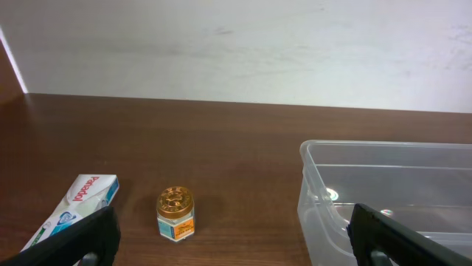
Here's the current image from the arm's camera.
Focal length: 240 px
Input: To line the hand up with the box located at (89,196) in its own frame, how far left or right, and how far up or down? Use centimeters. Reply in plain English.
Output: The sideways and vertical offset from the gripper's axis to the box located at (89,196) is 17.6 centimeters left and 11.9 centimeters down.
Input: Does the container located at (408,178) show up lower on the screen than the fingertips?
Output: No.
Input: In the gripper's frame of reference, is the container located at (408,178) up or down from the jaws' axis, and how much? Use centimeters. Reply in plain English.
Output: The up/down offset of the container located at (408,178) from the tool axis, in the gripper's own frame, is 11.6 centimeters down.
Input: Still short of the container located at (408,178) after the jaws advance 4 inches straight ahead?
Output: Yes.
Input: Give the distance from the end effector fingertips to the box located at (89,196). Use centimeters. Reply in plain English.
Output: Right now, the box located at (89,196) is 25.9 centimeters from the gripper tips.
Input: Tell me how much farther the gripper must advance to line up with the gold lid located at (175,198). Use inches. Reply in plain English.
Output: The axial distance from the jaws to the gold lid located at (175,198) is 5.3 inches.
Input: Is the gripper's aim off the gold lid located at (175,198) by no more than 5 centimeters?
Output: No.
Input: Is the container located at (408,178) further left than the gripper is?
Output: No.
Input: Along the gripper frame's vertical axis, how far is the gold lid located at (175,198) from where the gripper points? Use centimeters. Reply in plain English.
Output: The up/down offset of the gold lid located at (175,198) from the tool axis, in the end effector's frame, is 10.7 centimeters down.
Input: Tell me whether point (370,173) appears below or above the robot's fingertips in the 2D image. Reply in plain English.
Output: Point (370,173) appears above the robot's fingertips in the 2D image.
